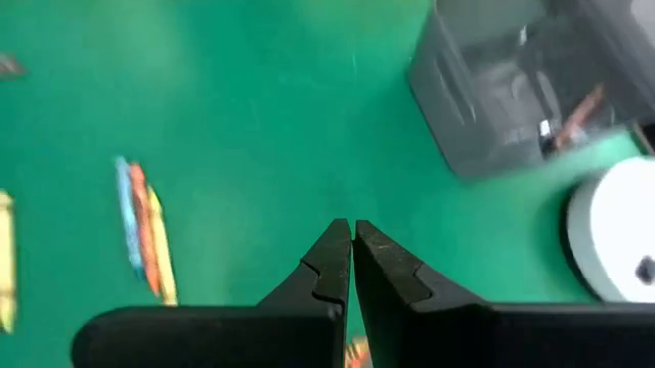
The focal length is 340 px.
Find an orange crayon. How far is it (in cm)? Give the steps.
Location: (139, 192)
Endpoints: (135, 164), (155, 293)
Span in pixels = √((155 - 135)² + (293 - 164)²) = 131 px
Physical span ≈ 9.6 cm
Distance = focal length · physical span / span in pixels = 340 · 9.6 / 131 = 24.9 cm
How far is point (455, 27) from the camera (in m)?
0.280
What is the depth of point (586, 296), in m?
0.265
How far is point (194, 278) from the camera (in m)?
0.238
